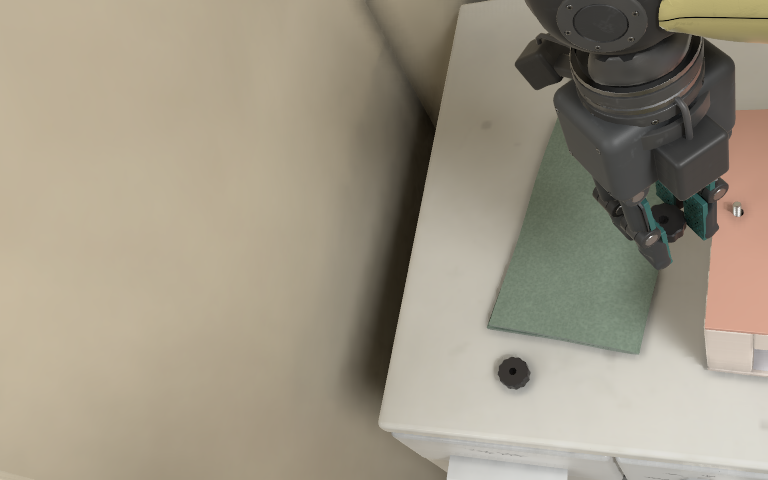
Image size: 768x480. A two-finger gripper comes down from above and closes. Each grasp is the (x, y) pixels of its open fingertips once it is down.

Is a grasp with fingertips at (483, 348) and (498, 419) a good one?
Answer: No

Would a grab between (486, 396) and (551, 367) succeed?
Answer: Yes

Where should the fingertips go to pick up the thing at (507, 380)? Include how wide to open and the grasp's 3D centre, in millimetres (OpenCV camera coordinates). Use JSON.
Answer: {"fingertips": [[494, 391], [537, 359]], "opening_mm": 49, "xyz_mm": [122, 125, 674]}

